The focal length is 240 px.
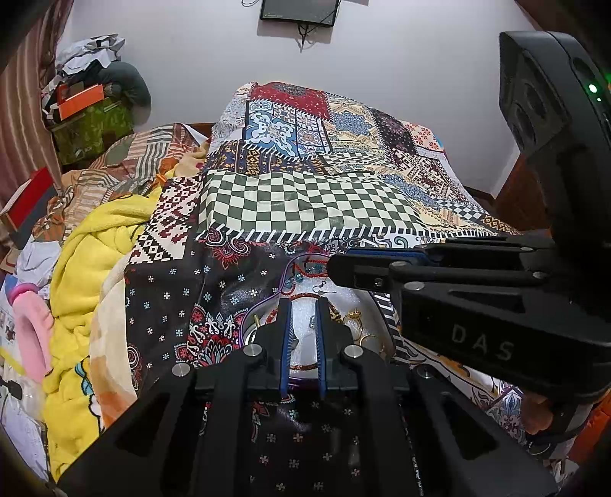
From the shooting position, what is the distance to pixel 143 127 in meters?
1.175

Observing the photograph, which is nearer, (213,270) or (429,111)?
(213,270)

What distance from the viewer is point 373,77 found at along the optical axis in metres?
1.121

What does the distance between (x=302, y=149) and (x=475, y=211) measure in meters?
0.400

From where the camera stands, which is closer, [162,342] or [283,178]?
[162,342]

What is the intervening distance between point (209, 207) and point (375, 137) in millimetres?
559

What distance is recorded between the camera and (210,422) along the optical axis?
4.5 cm

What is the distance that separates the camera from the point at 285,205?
0.814 ft

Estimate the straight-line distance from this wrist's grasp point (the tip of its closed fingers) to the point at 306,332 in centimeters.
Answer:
2.7

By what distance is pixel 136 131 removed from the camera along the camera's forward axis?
3.865ft

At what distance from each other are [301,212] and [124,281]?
193 mm

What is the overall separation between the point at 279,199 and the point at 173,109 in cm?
146.4

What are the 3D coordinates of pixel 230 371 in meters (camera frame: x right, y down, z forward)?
(-0.025, 0.041, 0.067)

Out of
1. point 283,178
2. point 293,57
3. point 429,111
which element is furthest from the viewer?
point 429,111

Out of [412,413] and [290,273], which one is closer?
[412,413]

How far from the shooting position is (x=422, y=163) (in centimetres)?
61.5

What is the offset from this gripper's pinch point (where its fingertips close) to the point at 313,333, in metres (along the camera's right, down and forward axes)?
(0.005, 0.022, 0.016)

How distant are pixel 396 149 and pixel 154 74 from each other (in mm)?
1460

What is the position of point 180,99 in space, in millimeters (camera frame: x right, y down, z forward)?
(-793, -915, 1101)

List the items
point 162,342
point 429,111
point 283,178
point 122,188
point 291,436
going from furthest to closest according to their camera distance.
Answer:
point 429,111, point 122,188, point 283,178, point 162,342, point 291,436

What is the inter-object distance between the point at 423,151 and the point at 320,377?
2.540 feet

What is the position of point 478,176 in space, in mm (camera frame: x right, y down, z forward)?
(1597, -649, 1681)

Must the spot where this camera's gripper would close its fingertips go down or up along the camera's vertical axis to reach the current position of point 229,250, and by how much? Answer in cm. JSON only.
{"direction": "up", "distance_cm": 3.1}

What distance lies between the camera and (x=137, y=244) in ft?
0.638

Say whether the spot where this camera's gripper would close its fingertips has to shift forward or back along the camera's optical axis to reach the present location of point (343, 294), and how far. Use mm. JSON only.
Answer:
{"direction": "forward", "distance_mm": 41}

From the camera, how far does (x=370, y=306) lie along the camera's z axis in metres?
0.167

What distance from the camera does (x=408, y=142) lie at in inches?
25.43
